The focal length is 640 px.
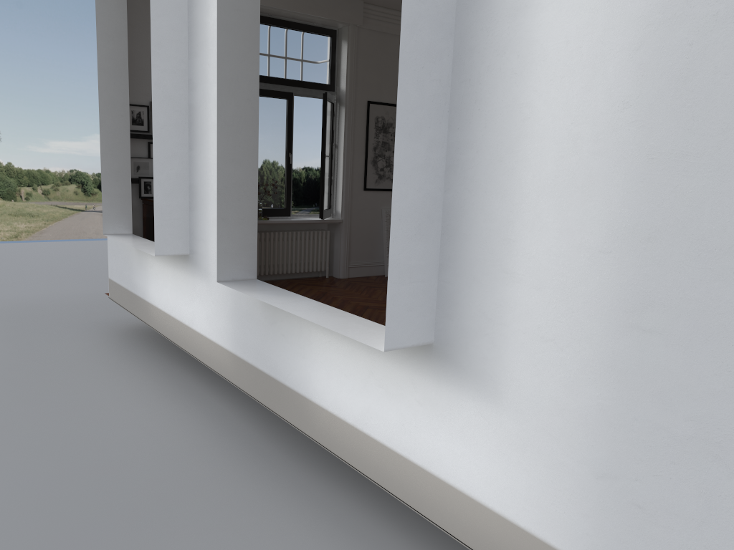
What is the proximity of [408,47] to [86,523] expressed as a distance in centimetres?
313

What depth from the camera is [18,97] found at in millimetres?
9669

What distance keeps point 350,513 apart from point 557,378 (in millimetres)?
1959

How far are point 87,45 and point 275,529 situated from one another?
9.18 meters

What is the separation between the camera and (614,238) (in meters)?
2.22

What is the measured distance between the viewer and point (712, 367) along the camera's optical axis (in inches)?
77.9

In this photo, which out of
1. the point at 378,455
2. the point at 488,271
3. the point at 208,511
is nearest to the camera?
the point at 488,271

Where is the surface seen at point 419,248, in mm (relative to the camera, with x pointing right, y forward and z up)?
(237, 2861, 183)

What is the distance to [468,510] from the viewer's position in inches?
115

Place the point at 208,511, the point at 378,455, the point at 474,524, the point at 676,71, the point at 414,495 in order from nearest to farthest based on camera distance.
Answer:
the point at 676,71 < the point at 474,524 < the point at 414,495 < the point at 378,455 < the point at 208,511

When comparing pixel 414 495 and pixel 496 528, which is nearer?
pixel 496 528

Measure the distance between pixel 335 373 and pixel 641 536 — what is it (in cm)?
194

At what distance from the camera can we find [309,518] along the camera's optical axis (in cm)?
382

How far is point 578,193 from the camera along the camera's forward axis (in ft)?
7.60

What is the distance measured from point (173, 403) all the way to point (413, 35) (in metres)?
4.00

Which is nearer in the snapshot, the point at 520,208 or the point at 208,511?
the point at 520,208

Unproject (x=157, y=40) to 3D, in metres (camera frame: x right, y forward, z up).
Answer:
(-1.65, 5.01, 1.96)

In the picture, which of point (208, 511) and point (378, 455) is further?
point (208, 511)

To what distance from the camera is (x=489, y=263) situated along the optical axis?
269cm

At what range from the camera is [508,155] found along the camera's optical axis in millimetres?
2569

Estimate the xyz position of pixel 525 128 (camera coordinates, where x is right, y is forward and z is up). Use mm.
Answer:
(622, 2489, 628)

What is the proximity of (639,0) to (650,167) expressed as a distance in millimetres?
545

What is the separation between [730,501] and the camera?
77.3 inches
